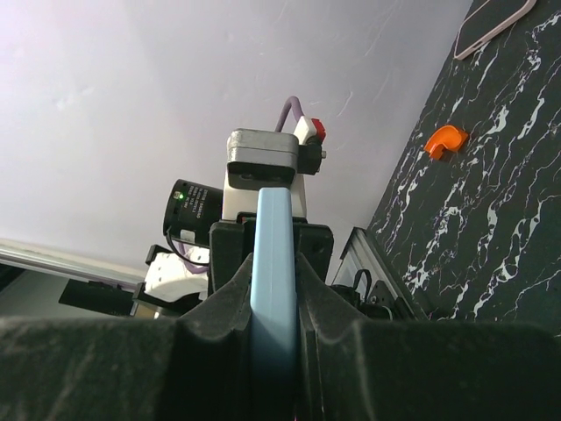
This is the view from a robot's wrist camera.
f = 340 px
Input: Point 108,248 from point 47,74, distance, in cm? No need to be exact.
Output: ~41 cm
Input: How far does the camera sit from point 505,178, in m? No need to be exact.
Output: About 0.44 m from the camera.
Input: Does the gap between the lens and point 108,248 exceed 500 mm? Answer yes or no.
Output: Yes.
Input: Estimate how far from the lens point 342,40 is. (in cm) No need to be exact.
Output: I'd say 68 cm.
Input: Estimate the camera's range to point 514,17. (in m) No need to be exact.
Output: 0.49 m.
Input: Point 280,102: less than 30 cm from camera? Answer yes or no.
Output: No.
